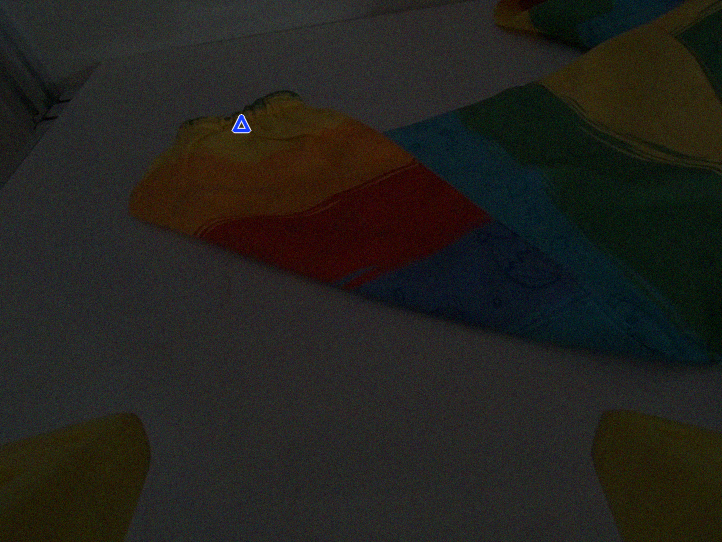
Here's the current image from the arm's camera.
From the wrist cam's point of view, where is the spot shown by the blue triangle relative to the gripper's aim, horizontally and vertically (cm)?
Left 7.6 cm / up 3.6 cm.
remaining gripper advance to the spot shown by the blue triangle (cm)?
21.0 cm.
